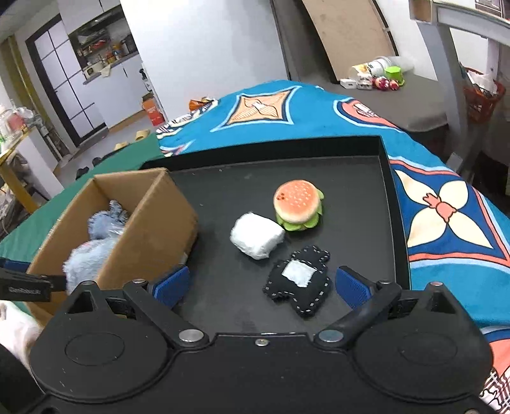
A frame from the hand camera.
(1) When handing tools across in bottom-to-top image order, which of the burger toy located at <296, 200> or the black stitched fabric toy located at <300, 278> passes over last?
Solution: the burger toy
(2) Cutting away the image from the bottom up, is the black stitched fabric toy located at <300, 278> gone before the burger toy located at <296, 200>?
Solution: yes
